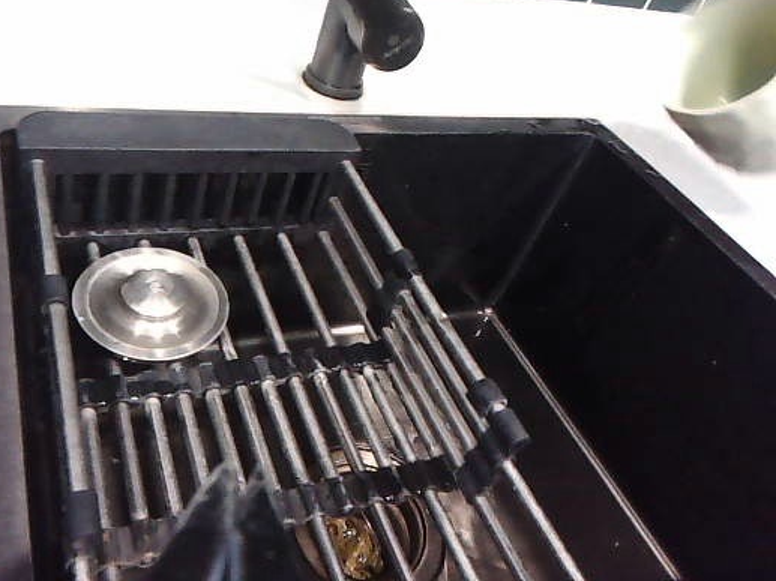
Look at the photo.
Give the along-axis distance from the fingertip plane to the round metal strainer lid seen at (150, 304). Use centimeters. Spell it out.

Twenty-four centimetres

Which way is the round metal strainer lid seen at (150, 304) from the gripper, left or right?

Left

